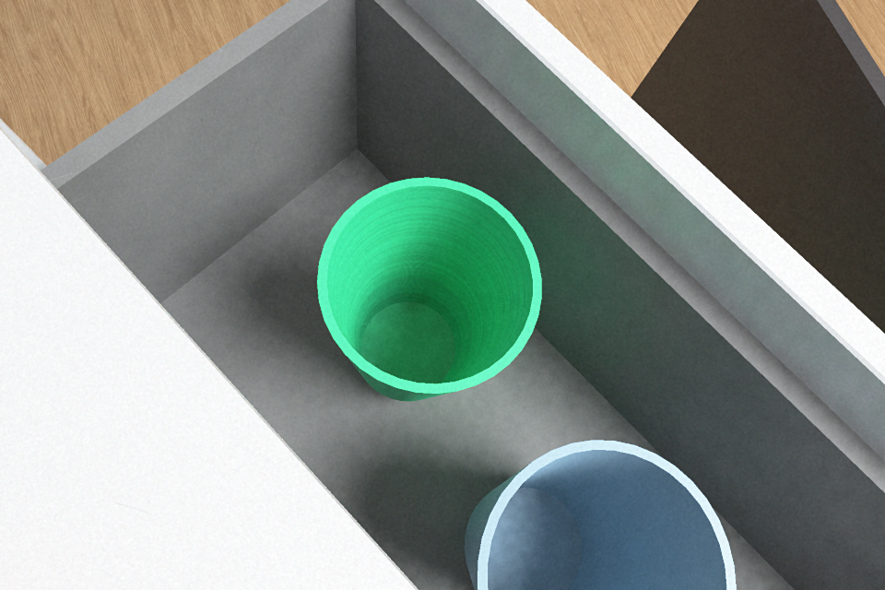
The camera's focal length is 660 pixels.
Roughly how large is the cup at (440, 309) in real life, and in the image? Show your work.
True size ≈ 7.2 cm
Endpoints: (380, 187), (478, 384)
Apparent size = √((478 - 380)² + (384 - 187)²) = 220 px
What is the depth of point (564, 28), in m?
1.839
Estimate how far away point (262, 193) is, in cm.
30.2
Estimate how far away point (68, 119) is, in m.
1.595
